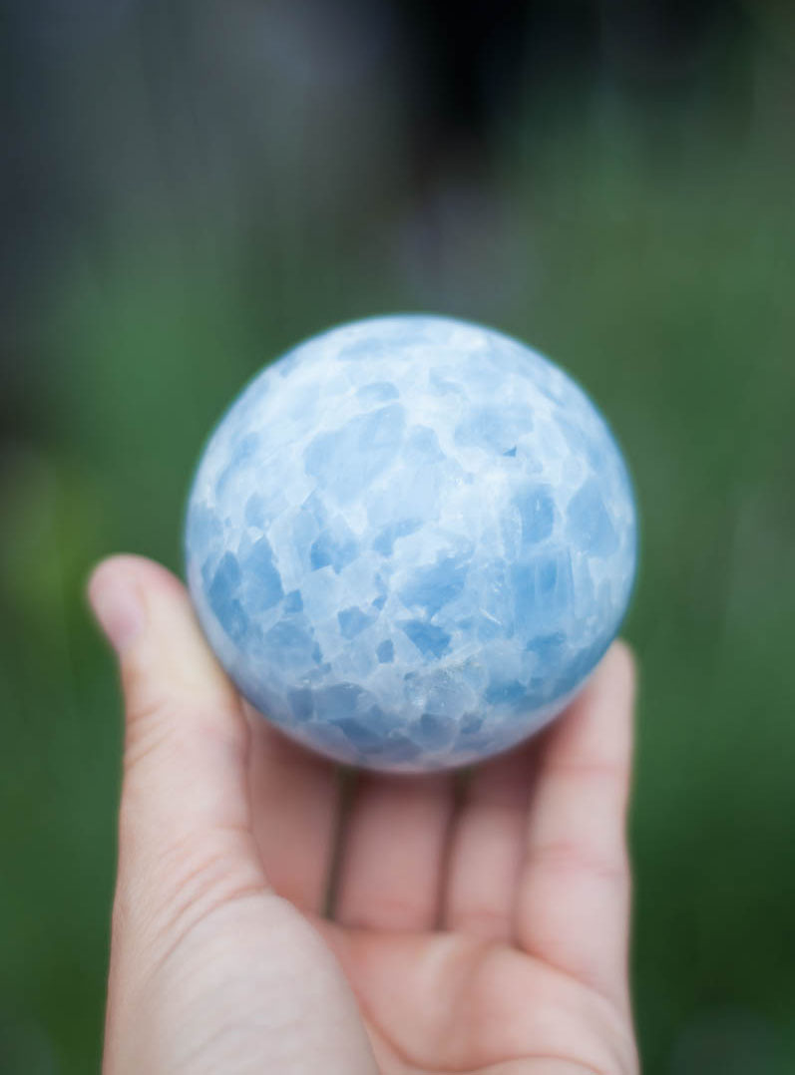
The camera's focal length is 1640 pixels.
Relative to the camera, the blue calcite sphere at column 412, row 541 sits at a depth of 0.24 metres.
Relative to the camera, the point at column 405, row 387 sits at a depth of 0.25 metres.
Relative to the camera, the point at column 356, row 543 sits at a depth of 0.25 metres.
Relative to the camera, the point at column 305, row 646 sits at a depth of 0.25 metres.
